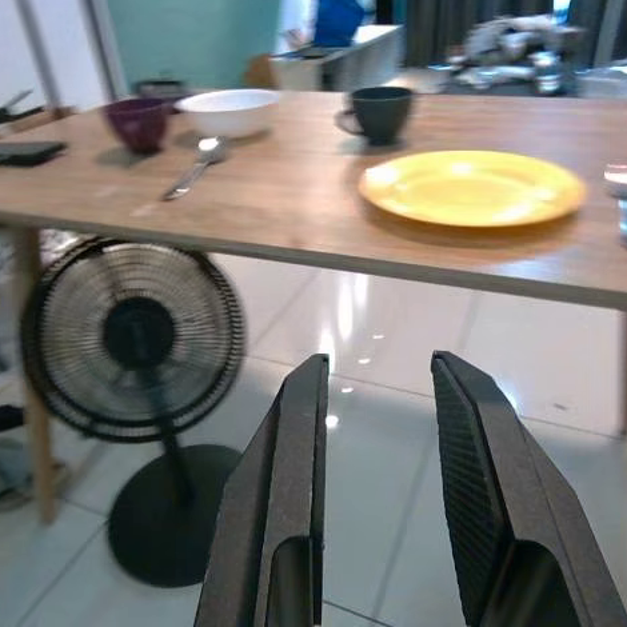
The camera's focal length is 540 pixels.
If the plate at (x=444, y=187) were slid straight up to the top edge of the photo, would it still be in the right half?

yes

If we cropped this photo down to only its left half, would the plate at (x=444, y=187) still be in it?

no

